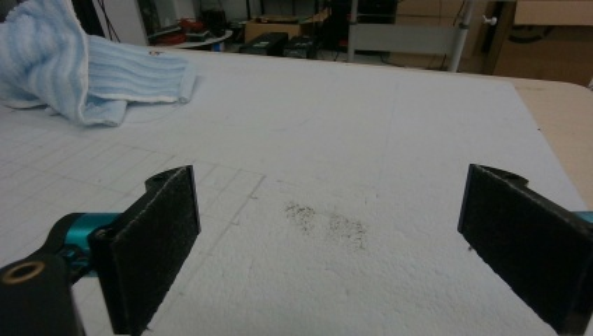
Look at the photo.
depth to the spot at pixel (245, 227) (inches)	7
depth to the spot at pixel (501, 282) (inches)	5
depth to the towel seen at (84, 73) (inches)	11
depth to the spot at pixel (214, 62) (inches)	17
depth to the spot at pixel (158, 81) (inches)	14
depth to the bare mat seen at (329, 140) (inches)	10
